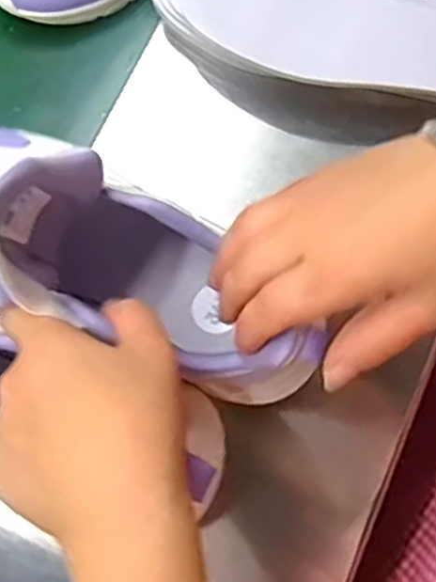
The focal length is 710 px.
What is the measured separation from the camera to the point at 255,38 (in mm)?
393

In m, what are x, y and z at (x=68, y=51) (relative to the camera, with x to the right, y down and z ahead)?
(-0.105, -0.167, 0.470)

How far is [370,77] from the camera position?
39.5 centimetres

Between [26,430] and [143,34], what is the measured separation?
11.83 inches

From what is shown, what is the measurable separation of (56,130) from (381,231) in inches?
10.88

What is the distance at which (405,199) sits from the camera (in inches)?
10.23

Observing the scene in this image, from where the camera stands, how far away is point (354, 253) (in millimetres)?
268

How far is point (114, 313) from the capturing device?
318mm

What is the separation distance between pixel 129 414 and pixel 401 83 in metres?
0.247

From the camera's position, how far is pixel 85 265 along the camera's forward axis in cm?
41.6

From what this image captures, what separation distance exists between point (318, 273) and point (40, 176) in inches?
4.84

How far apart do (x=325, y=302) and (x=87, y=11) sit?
0.959 ft

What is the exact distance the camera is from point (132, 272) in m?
0.428

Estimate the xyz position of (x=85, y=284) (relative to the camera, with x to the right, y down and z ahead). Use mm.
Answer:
(-78, -5, 416)

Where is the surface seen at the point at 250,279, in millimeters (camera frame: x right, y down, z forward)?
(13, -6, 295)

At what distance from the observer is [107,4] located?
0.454 m

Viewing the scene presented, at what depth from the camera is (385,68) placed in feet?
1.297

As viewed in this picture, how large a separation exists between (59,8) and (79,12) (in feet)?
0.045
